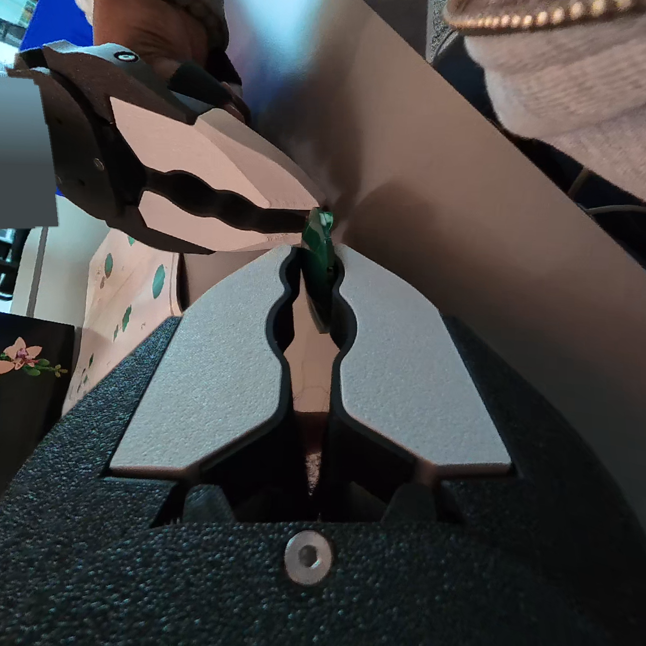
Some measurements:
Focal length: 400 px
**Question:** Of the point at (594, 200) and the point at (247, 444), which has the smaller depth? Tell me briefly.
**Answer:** The point at (247, 444).

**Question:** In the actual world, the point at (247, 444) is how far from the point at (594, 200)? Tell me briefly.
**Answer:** Best guess: 4 inches.

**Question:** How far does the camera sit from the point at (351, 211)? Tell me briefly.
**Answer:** Estimated at 7 inches.

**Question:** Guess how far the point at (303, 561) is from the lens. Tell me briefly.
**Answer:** Around 2 inches.

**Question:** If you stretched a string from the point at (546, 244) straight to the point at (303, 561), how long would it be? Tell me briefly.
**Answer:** About 4 inches apart.

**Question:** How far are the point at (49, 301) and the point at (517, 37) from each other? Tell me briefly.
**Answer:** That's roughly 25 inches.

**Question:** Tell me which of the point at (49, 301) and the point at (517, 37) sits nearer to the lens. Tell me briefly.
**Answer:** The point at (517, 37), I think.

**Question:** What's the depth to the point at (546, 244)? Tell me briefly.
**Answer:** Roughly 5 inches.

